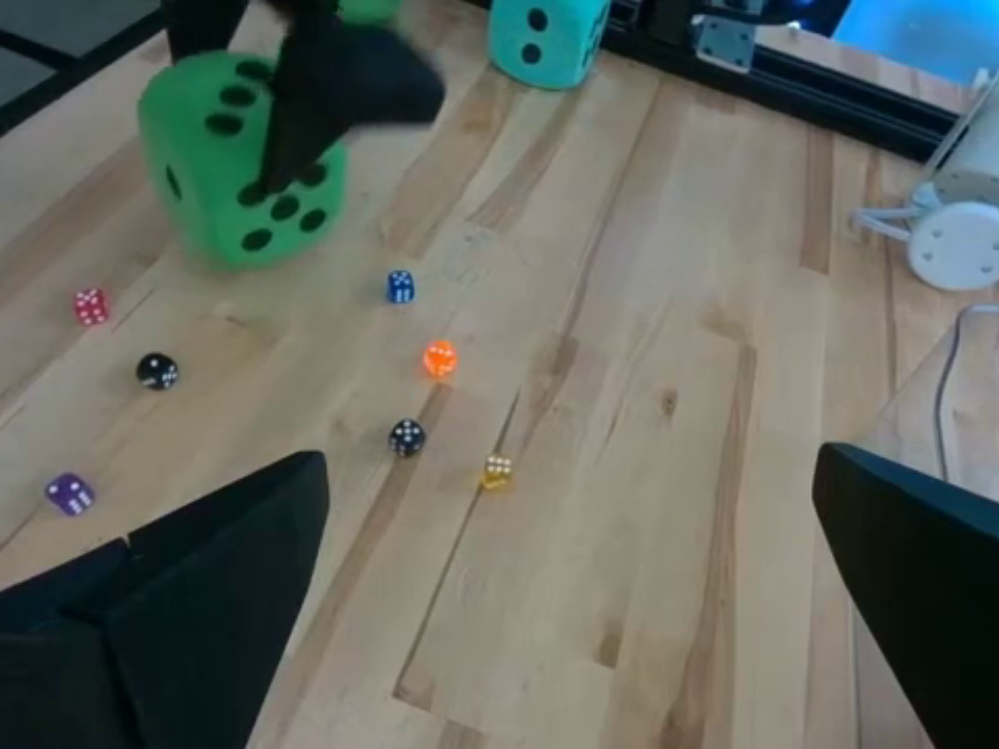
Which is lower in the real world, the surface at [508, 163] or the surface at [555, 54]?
surface at [508, 163]
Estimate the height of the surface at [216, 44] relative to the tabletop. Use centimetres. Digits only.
10.5
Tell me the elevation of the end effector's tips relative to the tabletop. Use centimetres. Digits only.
21.2
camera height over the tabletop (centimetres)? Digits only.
30.8
